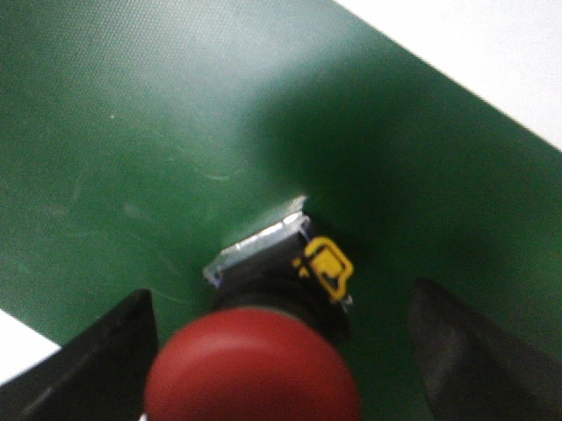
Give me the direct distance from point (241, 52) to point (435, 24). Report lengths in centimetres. About 5.7 cm.
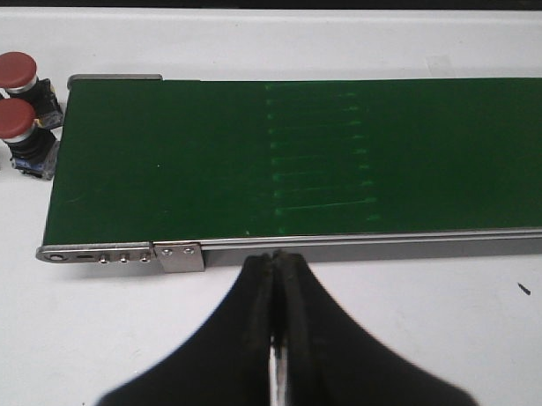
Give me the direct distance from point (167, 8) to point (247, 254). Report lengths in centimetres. About 31.6 cm.
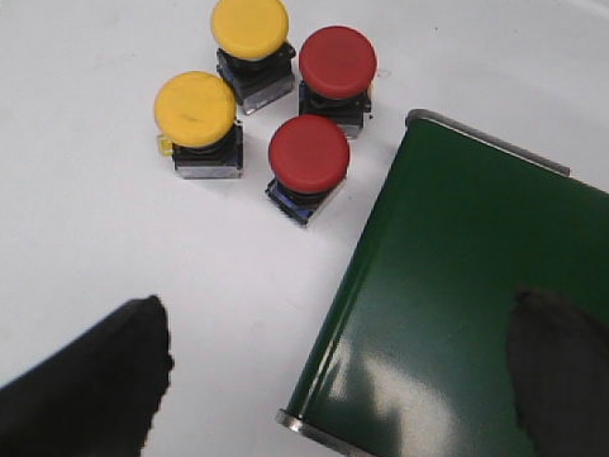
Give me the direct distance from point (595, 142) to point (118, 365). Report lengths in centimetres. About 34.4 cm.
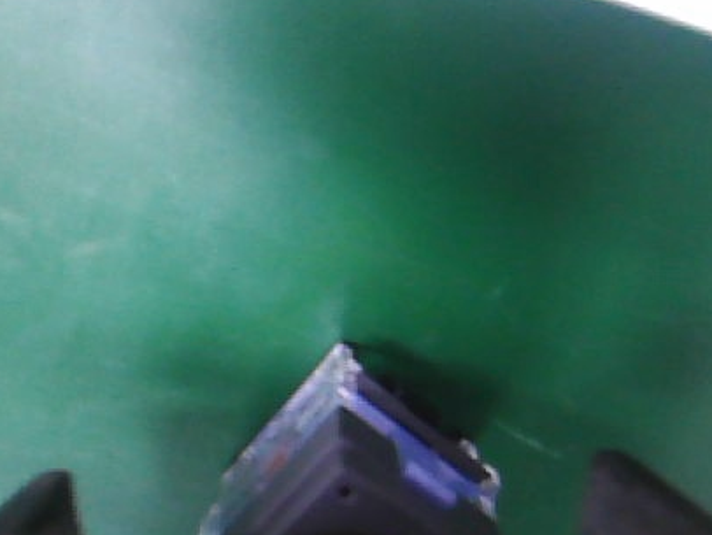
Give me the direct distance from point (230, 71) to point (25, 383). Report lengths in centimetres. About 6.1 cm.
